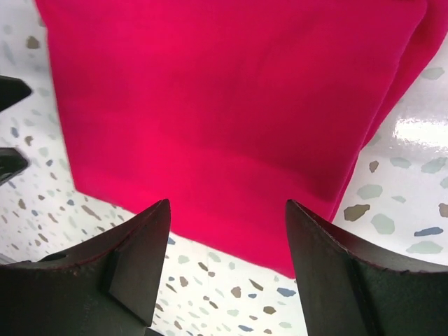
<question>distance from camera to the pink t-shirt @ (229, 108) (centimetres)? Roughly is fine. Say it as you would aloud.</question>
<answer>sixteen centimetres</answer>
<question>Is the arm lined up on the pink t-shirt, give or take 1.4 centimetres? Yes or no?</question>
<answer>no</answer>
